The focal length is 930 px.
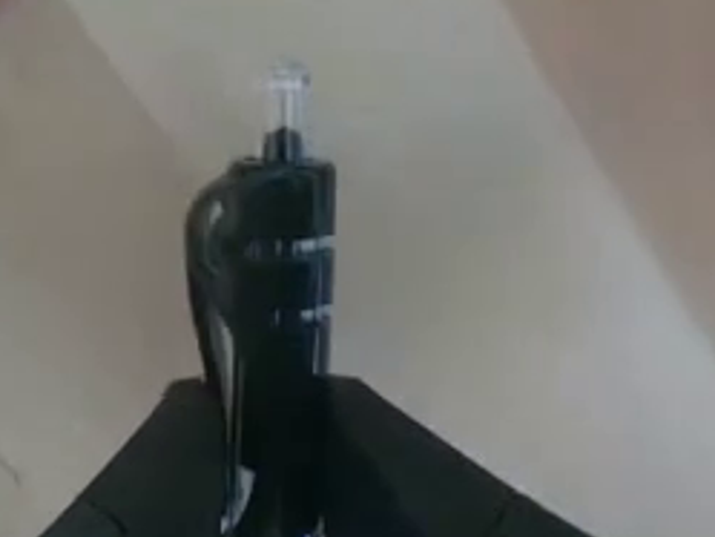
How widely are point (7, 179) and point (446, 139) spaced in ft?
0.18

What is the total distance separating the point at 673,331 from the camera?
0.450ft

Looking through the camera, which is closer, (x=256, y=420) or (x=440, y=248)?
(x=256, y=420)

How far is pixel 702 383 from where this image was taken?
14.0 centimetres

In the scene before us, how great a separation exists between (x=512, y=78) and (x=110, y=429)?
7.0 centimetres

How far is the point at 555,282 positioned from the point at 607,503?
0.03 m

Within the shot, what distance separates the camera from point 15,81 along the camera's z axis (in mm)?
110

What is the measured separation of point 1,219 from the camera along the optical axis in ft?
0.37

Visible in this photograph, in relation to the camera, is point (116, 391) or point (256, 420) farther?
point (116, 391)

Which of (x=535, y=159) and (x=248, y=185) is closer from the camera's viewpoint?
(x=248, y=185)

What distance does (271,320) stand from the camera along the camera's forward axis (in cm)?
9.6

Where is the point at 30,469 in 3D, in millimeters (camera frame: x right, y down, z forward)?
(-45, 28, 123)

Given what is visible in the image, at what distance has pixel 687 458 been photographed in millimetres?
143

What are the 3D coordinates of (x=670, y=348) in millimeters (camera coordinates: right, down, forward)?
(42, 11, 138)

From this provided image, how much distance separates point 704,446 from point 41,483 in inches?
3.67

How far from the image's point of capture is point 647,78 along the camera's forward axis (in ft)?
0.42

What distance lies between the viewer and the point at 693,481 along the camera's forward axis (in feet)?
0.47

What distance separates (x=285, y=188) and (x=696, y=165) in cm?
6.3

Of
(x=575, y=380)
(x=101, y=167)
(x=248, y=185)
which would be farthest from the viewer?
(x=575, y=380)

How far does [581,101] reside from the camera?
0.13 m

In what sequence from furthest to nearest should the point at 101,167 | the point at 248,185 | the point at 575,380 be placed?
the point at 575,380, the point at 101,167, the point at 248,185

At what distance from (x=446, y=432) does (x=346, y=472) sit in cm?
4.6

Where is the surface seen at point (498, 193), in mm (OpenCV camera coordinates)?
(17, -10, 127)
